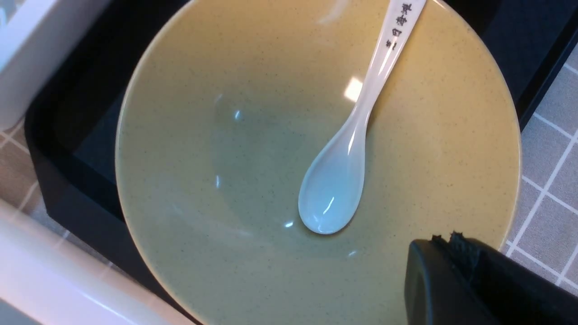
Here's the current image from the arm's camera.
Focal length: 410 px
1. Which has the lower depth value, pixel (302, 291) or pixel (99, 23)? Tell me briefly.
Pixel (302, 291), it seems.
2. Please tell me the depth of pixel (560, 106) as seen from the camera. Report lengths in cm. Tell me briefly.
32.7 cm, roughly.
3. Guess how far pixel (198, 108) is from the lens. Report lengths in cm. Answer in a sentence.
Its depth is about 25.9 cm.
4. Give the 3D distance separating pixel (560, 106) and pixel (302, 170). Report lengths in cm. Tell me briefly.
Just about 21.6 cm.
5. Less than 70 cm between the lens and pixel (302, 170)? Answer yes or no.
Yes
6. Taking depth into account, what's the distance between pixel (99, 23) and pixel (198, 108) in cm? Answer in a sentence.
It comes to 12.9 cm.
